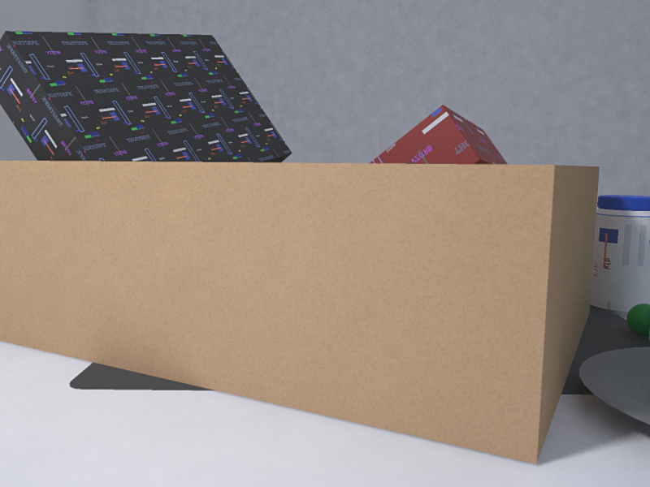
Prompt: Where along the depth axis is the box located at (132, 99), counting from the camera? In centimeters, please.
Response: 61.2

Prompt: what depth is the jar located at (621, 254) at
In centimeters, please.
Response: 67.2

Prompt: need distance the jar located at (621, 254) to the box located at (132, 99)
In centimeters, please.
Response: 56.2

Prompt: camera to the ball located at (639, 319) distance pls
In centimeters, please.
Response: 58.8

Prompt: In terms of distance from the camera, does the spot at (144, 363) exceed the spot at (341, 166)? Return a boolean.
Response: True

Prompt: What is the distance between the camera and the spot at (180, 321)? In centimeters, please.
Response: 45.4

